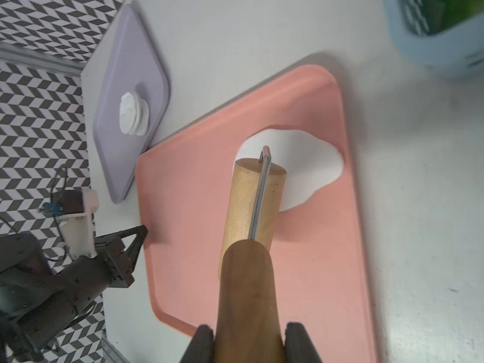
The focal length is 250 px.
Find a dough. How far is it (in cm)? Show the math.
Position in the image: (303, 167)
Opposite edges: (264, 130), (318, 190)
Apparent size = √((318 - 264)² + (190 - 130)²) = 81 px
True size ≈ 7.7 cm
Depth = focal length · true size / apparent size = 250 · 7.7 / 81 = 23.8 cm
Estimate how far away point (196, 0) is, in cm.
32.8
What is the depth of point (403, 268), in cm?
17.6
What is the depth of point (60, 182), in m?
0.69
